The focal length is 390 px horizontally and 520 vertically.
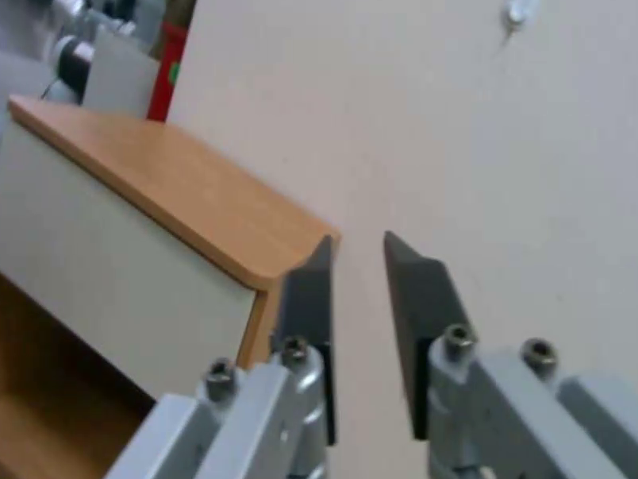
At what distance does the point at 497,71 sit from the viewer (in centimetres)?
58.5

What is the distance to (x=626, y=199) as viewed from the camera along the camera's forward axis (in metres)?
0.550

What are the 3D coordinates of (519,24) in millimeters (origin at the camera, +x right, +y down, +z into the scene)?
(307, -247, 569)

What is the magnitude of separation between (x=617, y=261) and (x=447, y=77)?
0.332 meters

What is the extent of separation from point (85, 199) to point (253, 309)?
220 millimetres

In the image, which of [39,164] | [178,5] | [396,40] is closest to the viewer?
[39,164]

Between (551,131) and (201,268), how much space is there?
1.728 feet

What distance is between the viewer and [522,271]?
0.604 metres

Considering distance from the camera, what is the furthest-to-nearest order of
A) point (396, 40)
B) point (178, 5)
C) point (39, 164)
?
1. point (178, 5)
2. point (396, 40)
3. point (39, 164)

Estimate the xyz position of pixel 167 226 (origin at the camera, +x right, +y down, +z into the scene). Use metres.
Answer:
(-0.159, -0.010, 0.409)

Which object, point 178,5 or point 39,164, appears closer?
point 39,164

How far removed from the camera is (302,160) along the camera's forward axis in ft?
2.275

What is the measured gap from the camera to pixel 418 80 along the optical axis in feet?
2.038

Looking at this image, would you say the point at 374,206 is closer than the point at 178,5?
Yes

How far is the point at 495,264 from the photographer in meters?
0.615

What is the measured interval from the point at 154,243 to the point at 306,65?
37.9 cm

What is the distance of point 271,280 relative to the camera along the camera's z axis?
1.290 feet

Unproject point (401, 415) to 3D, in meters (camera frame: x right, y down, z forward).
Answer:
(0.148, 0.237, 0.692)

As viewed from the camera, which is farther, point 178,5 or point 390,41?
point 178,5

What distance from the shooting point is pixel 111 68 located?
1037mm

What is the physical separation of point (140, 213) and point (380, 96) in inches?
15.91

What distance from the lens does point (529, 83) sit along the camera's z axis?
1.880 ft
